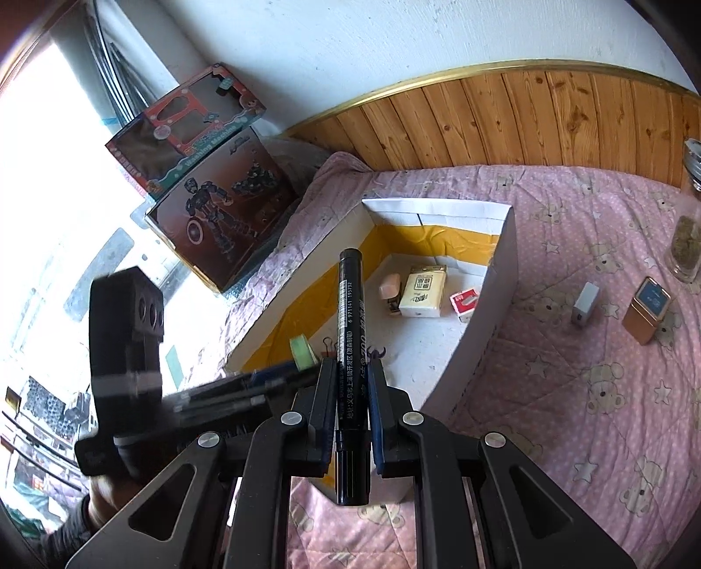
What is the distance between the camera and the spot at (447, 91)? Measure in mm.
399 millimetres
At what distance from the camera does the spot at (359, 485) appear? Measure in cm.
9 centimetres
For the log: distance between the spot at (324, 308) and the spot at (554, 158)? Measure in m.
0.53 metres
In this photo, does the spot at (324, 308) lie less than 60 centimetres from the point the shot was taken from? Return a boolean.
true
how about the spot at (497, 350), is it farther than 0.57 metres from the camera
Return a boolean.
false
